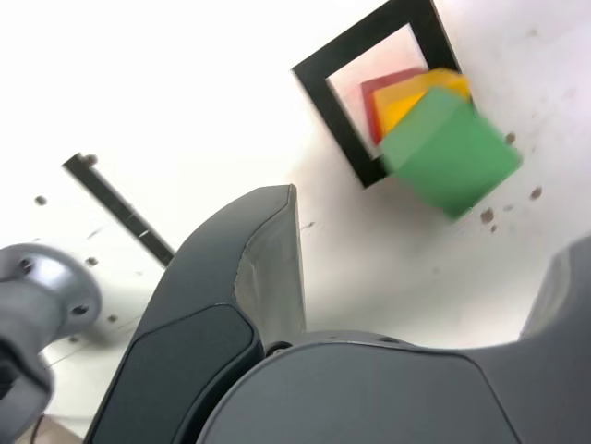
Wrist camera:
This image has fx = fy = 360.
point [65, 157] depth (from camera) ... 28.1cm
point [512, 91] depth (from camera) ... 25.1cm
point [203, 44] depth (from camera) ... 24.1cm
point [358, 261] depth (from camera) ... 32.2cm
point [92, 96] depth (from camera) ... 25.8cm
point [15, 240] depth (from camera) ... 31.7cm
